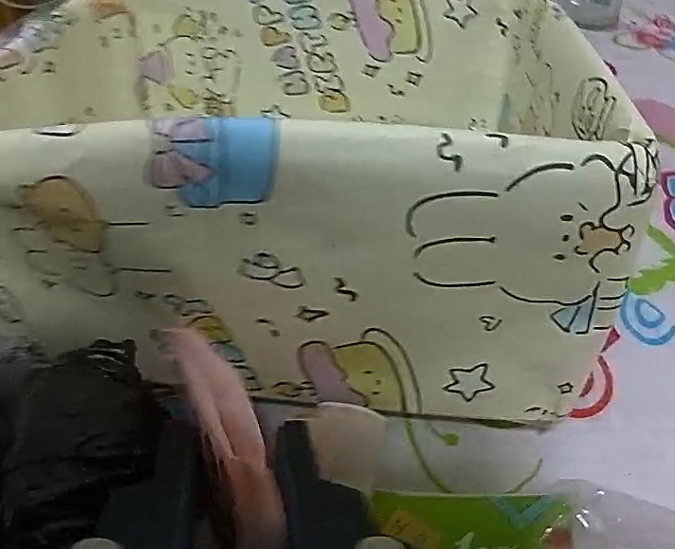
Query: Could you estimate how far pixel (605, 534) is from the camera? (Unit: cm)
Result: 12.6 cm
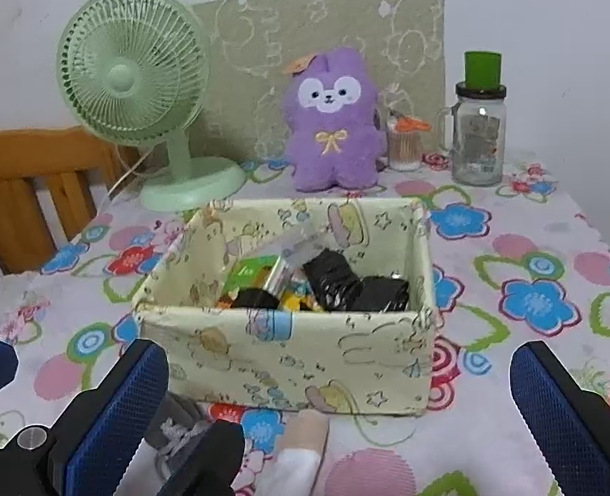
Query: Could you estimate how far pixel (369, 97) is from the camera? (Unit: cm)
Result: 60.8 cm
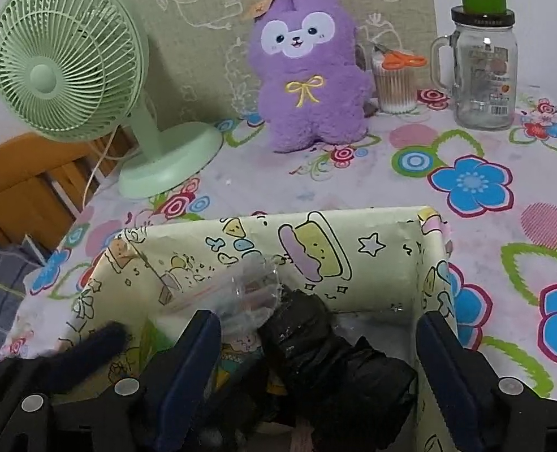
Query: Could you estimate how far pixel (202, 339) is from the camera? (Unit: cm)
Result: 9.8 cm
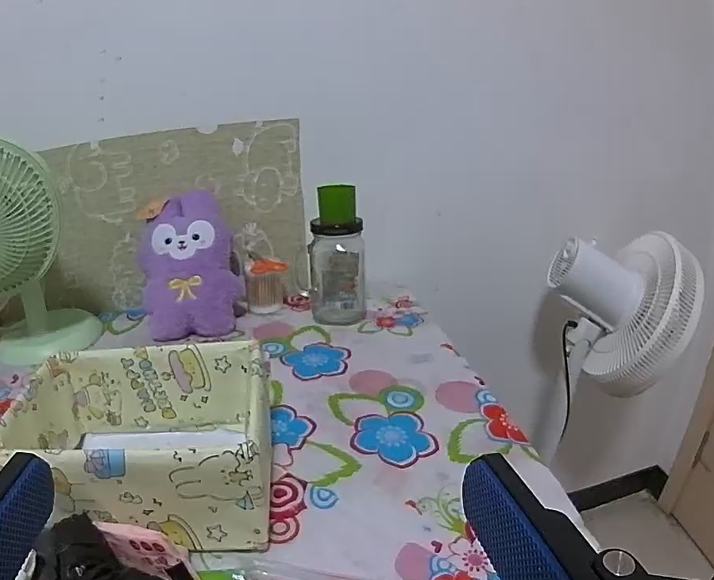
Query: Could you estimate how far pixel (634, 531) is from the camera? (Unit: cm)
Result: 111.1 cm
